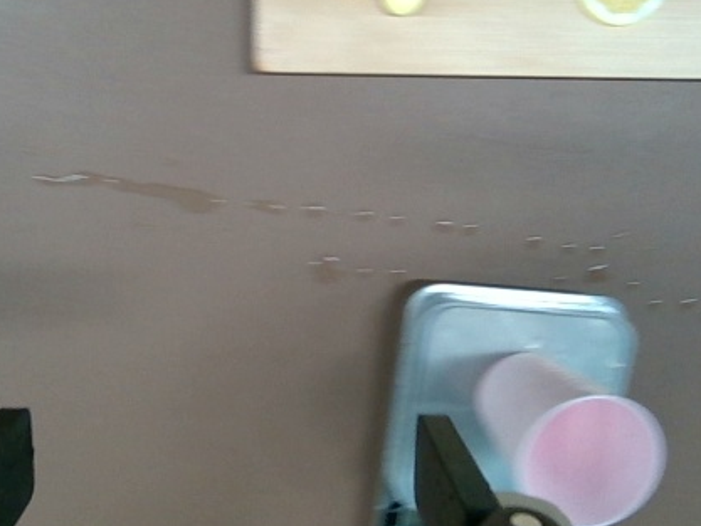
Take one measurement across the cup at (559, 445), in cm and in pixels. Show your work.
Actual size ~ 6.7 cm
Edges: (528, 492), (600, 386)
Size in pixels = sqrt((600 - 528)**2 + (492 - 386)**2) = 128 px
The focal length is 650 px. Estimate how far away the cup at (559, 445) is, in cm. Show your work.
Distance from the camera = focal length * actual size / size in pixels = 650 * 6.7 / 128 = 34.0 cm
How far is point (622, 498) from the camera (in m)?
0.342
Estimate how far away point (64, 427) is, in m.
0.447
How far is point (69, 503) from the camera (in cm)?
45.7
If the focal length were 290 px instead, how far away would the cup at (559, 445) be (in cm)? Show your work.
Distance from the camera = focal length * actual size / size in pixels = 290 * 6.7 / 128 = 15.2 cm
